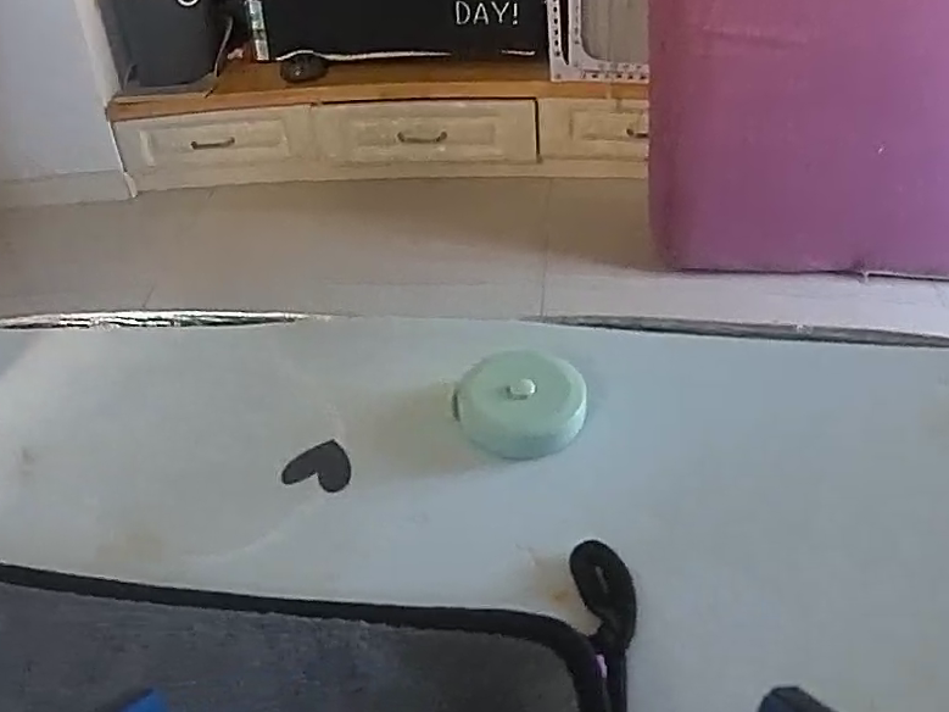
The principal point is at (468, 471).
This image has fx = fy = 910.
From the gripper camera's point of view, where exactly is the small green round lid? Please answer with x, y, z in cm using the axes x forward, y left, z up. 35.6, -2.0, 2.6
